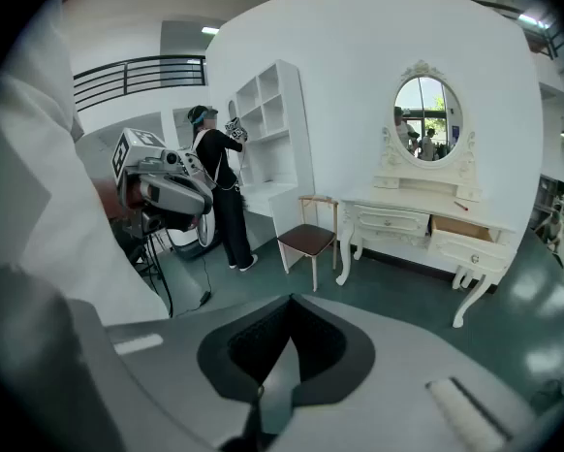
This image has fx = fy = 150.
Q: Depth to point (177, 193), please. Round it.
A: Point (177, 193) sits about 16 cm away.
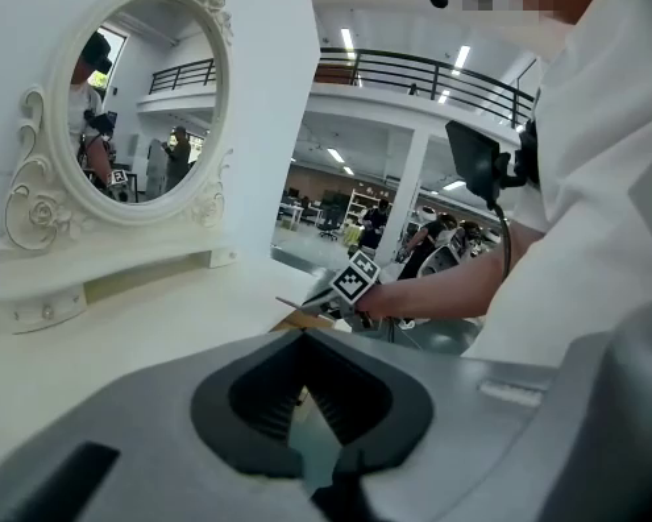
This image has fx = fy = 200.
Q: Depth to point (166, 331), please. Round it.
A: Point (166, 331) sits about 34 cm away.
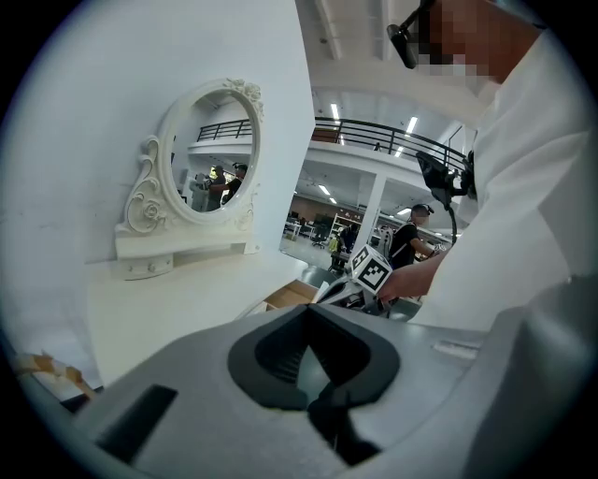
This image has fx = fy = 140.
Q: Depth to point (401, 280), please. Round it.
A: Point (401, 280) sits about 28 cm away.
